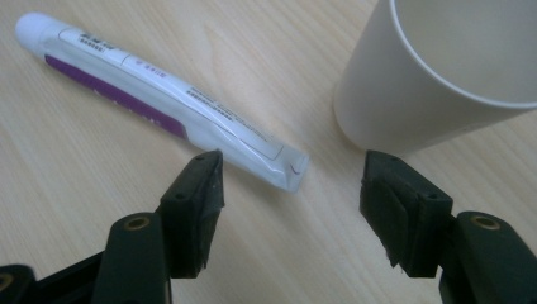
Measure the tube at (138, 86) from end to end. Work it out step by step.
True size ≈ 19.8 cm
Edges: (18, 22), (303, 174)
Apparent size = √((303 − 18)² + (174 − 22)²) = 323 px
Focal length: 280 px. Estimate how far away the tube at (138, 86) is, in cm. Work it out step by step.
Depth = focal length × true size ÷ apparent size = 280 × 19.8 ÷ 323 = 17.2 cm
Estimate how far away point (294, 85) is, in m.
0.19
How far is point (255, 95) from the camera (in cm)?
18.9
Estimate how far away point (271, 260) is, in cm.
16.6
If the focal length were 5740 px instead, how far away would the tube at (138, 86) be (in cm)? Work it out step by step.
Depth = focal length × true size ÷ apparent size = 5740 × 19.8 ÷ 323 = 351.9 cm
